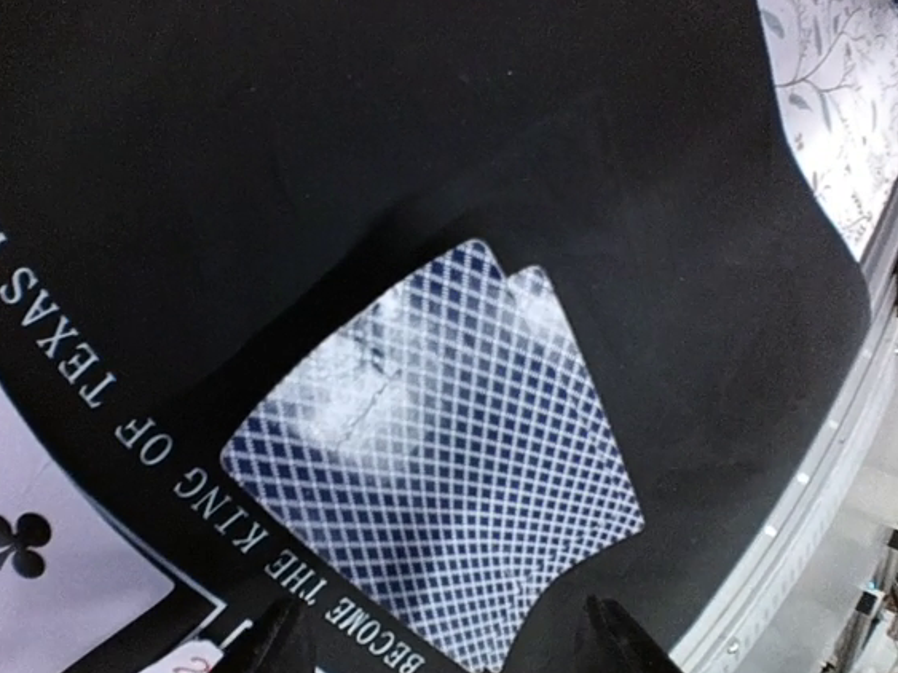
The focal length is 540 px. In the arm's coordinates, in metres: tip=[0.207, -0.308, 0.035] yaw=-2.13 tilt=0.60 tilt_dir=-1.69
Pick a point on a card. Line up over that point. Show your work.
Card: pixel (39, 579)
Where the gripper would land: (382, 557)
Offset right in the image: about -0.073 m
Offset up in the image: about 0.011 m, ignoring height (the point only appears below the landing spot because of the viewpoint)
Image right, in the arm's axes = (cos(yaw), sin(yaw)) = (cos(-2.13), sin(-2.13)) = (-0.531, -0.848)
Image up, in the arm's axes = (-sin(yaw), cos(yaw)) = (0.848, -0.531)
Move = offset right * image right + offset up * image up = -0.073 * (-0.531, -0.848) + 0.011 * (0.848, -0.531) = (0.048, 0.056) m
New position = tip + move = (0.207, -0.308) + (0.048, 0.056) = (0.255, -0.252) m
Length of the move = sqrt(0.048^2 + 0.056^2) = 0.074 m
Lined up to begin with (within 0.02 m)? 0.074 >= 0.02, so no
